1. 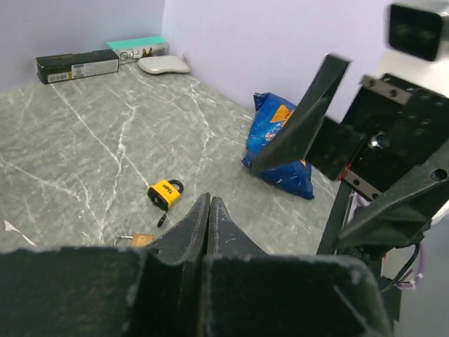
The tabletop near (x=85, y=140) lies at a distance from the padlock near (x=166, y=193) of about eight inches.
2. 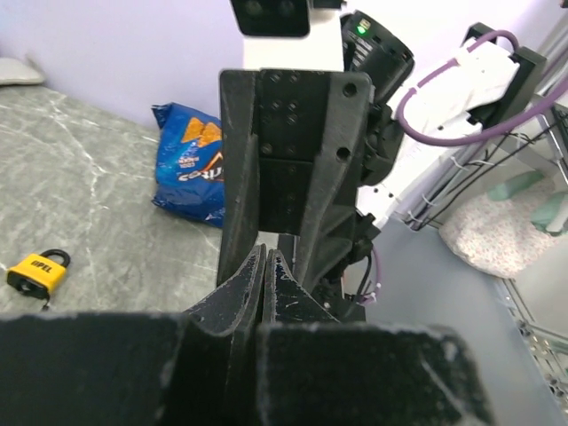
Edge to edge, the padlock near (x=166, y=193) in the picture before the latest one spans two inches.
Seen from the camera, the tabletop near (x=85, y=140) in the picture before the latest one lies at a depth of twenty-one inches.
